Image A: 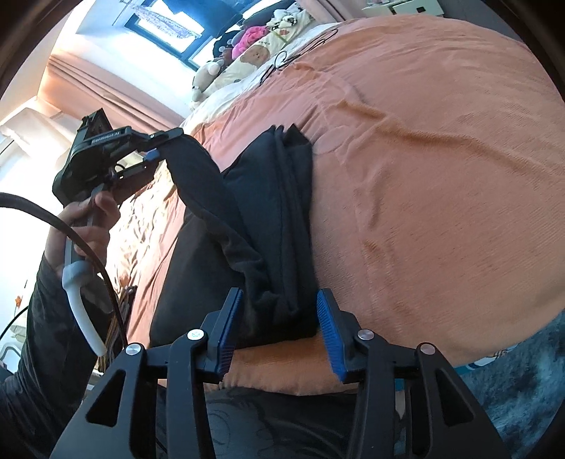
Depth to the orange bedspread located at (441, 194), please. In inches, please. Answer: 5.2 inches.
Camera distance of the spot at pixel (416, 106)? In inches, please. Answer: 7.0 inches.
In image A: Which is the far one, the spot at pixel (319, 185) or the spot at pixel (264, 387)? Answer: The spot at pixel (319, 185).
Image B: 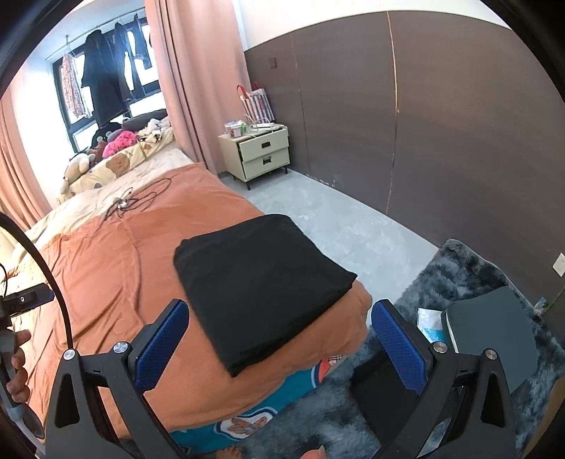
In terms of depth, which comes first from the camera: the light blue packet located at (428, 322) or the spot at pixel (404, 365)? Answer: The spot at pixel (404, 365).
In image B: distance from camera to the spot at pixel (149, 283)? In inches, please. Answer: 17.9 inches.
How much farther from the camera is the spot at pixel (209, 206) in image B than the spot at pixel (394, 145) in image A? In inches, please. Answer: 19.0 inches.
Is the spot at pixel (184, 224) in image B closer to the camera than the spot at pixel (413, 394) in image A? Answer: Nope.
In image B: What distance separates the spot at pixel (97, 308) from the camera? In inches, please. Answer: 16.0 inches.
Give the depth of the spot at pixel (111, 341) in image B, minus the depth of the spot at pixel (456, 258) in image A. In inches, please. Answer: 9.0 inches.
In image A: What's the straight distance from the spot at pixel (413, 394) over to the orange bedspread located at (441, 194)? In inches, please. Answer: 5.5 inches.
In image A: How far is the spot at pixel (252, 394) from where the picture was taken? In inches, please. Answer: 6.8 inches.
